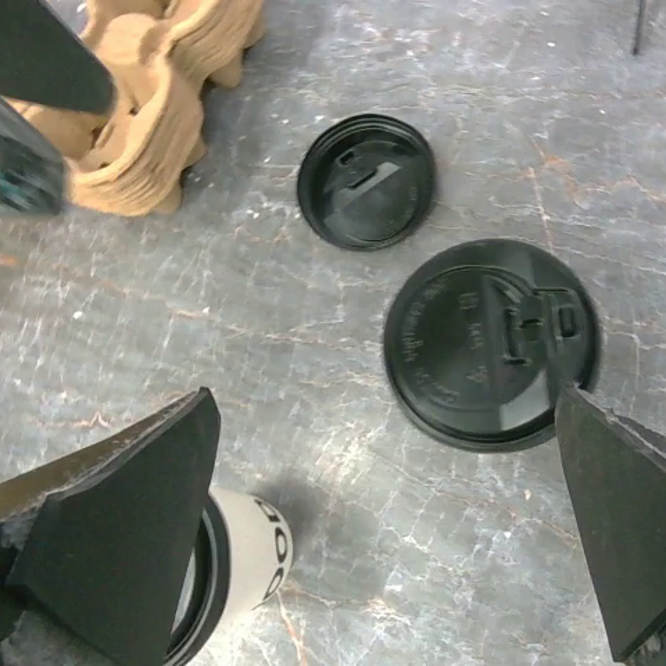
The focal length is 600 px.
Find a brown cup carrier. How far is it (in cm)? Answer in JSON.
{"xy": [168, 47], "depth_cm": 37.6}
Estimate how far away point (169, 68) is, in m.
0.370
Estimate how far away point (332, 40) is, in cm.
44.6
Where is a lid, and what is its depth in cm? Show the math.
Pixel: (491, 332)
Endpoints: (385, 346), (598, 346)
Span in pixels = 598 - 385 = 213 px
Actual span ≈ 8.4 cm
Distance = focal length * actual span / span in pixels = 600 * 8.4 / 213 = 23.7 cm
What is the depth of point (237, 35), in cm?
40.6
